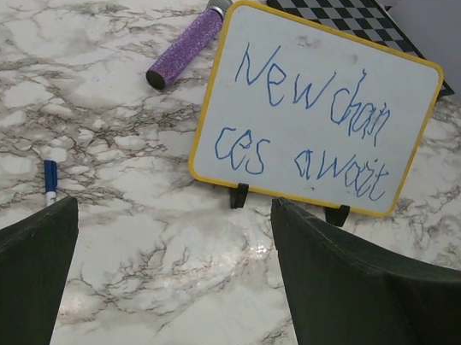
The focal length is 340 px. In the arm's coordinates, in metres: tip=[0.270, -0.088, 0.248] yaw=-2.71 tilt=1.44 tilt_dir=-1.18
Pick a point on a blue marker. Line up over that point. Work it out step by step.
Blue marker: at (50, 182)
Spot straight below the gripper: (119, 298)
Error right in the picture ≈ -0.090 m
Error up in the picture ≈ 0.115 m
Picture right, in the arm's axes = (cos(yaw), sin(yaw)) = (cos(-2.71), sin(-2.71)) = (-0.908, -0.418)
Picture up, in the arm's axes = (-sin(yaw), cos(yaw)) = (0.418, -0.908)
Move = error right × picture right + error up × picture up = -0.090 × (-0.908, -0.418) + 0.115 × (0.418, -0.908) = (0.130, -0.067) m
New position = tip + move = (0.270, -0.088) + (0.130, -0.067) = (0.400, -0.155) m
Length of the move = √(0.130² + (-0.067)²) = 0.146 m
Lined up before moving (within 0.02 m)? 0.146 ≥ 0.02, so no
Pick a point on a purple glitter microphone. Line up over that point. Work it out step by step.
Purple glitter microphone: at (186, 49)
Spot straight below the gripper: (119, 298)
Error right in the picture ≈ 0.057 m
Error up in the picture ≈ 0.348 m
Picture right, in the arm's axes = (cos(yaw), sin(yaw)) = (cos(-2.71), sin(-2.71)) = (-0.908, -0.418)
Picture up, in the arm's axes = (-sin(yaw), cos(yaw)) = (0.418, -0.908)
Move = error right × picture right + error up × picture up = 0.057 × (-0.908, -0.418) + 0.348 × (0.418, -0.908) = (0.094, -0.340) m
New position = tip + move = (0.270, -0.088) + (0.094, -0.340) = (0.364, -0.428) m
Length of the move = √(0.094² + (-0.340)²) = 0.353 m
Lined up before moving (within 0.02 m)? 0.353 ≥ 0.02, so no
